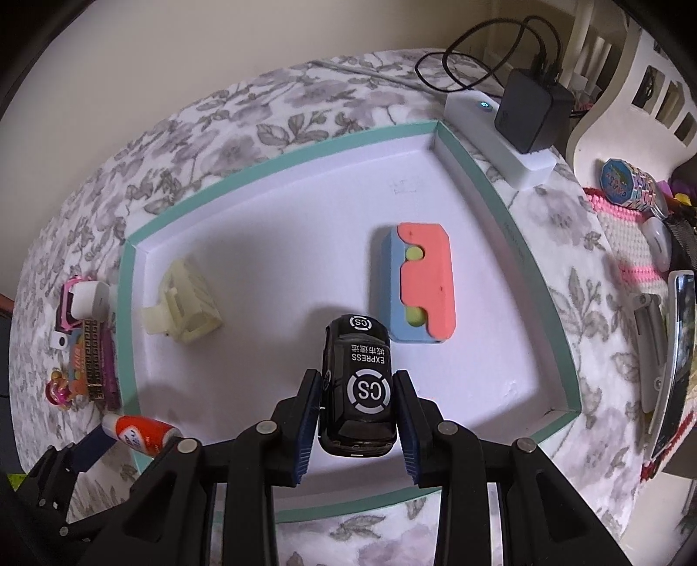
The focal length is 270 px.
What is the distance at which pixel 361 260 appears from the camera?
0.556 ft

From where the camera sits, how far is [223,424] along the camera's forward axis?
15.0cm

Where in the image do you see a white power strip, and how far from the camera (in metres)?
[492, 131], 0.164 metres

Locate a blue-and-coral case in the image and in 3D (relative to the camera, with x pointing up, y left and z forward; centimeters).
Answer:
(418, 283), at (1.2, -3.5, 14.1)

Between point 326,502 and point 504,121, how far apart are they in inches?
11.47

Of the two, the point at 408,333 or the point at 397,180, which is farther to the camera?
the point at 397,180

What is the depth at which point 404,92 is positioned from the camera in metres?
0.220

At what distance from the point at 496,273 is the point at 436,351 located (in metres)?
0.067

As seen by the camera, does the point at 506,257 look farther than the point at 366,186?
No

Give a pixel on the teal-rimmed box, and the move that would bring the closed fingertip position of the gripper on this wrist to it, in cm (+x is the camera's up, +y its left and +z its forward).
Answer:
(126,279), offset (6.0, 19.4, 3.8)

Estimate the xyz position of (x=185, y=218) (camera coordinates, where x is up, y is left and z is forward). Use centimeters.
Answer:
(7.4, 14.0, 18.4)

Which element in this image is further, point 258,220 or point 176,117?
point 176,117

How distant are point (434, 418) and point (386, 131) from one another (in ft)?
0.628

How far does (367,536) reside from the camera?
0.123 metres

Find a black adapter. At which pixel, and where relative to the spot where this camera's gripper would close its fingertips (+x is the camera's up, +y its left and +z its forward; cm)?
(529, 113), offset (17.2, -12.2, -1.0)

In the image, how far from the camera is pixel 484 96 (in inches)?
6.91

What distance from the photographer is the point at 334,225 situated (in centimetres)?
17.8

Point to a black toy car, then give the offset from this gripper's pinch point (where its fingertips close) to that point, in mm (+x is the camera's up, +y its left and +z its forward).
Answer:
(360, 383), offset (7, -1, -29)

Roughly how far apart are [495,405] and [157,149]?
47.3 cm

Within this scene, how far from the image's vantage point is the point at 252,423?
0.149m

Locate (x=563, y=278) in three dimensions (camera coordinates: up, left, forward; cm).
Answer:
(2.1, -15.5, 15.3)

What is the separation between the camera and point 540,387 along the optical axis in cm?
13.6
